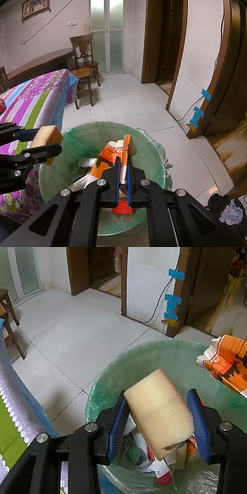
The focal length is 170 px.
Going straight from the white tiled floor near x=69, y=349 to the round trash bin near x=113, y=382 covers 113.9 cm.
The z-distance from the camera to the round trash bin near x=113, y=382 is 25.4 cm.
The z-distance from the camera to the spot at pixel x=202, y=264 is 101.9 cm.
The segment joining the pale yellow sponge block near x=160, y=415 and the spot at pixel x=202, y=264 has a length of 137.5 cm.
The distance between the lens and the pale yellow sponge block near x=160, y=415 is 10.1 cm.
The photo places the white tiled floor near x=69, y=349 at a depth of 129.9 cm.
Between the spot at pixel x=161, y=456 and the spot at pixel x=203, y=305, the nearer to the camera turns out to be the spot at pixel x=161, y=456.
